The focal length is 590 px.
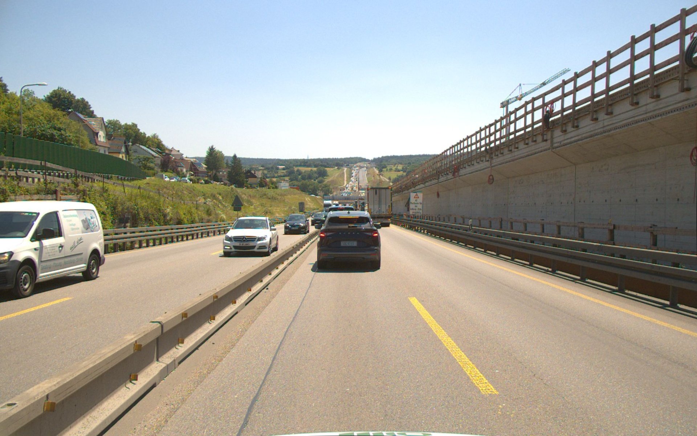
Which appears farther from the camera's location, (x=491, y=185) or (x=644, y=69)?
(x=491, y=185)

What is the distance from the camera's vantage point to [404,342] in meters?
7.06

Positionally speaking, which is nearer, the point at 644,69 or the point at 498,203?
the point at 644,69

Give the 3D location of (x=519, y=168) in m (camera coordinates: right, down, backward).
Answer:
(8.38, -2.23, -29.73)

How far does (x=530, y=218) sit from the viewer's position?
24867mm

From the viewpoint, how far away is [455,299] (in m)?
10.7

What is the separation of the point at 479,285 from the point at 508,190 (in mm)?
22005

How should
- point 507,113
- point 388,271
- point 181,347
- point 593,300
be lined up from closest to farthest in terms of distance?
point 181,347 < point 593,300 < point 388,271 < point 507,113

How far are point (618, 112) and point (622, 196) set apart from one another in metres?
3.12

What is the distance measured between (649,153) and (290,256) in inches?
456

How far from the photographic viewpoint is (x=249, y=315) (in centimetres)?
903

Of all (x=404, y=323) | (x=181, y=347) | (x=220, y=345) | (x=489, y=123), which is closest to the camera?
(x=181, y=347)

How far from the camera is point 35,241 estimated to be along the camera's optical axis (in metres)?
11.8

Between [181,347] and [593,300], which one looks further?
[593,300]

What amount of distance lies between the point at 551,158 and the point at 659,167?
7.45 m

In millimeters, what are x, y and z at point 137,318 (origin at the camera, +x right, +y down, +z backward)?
(-3294, 1509, -8925)

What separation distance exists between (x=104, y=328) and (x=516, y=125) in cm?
2366

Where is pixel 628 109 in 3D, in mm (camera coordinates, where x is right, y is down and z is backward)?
(7987, -2919, -17090)

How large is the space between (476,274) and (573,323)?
21.7ft

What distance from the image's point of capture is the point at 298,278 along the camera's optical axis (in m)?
14.2

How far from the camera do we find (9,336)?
7.61m

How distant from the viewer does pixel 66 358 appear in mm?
6404

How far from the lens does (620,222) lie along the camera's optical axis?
16.6 meters
